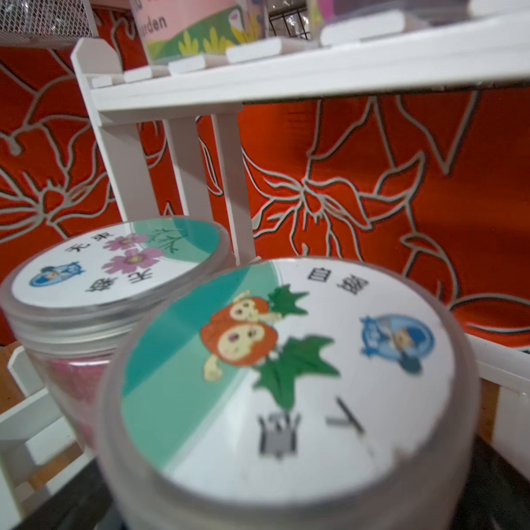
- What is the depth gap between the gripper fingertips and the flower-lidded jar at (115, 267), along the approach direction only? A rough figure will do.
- 4 cm
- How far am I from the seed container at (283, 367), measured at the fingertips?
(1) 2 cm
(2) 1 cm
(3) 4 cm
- (3) 4 cm
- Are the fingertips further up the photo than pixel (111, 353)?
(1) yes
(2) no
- (2) no
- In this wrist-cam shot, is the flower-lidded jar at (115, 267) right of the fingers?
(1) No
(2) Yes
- (1) No
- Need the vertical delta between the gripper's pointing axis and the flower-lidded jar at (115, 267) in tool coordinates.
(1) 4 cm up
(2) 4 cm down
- (1) 4 cm up
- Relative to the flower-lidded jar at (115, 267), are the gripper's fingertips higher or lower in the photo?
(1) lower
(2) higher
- (1) lower
